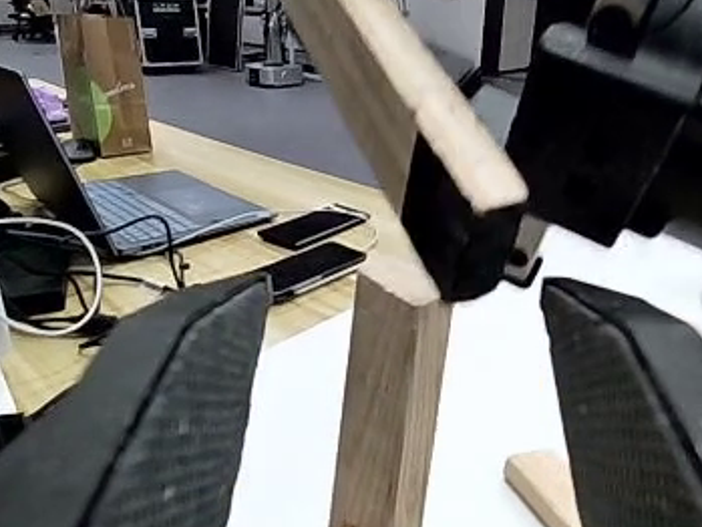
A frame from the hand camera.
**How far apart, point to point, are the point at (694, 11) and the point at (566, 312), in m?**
0.059 m.

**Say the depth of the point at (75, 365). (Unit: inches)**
24.2 in.

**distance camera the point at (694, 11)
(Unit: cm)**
10.1 cm.

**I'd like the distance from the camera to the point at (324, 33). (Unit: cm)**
13.6 cm.

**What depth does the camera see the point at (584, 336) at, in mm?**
81 mm.

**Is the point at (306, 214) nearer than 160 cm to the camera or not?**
Yes.

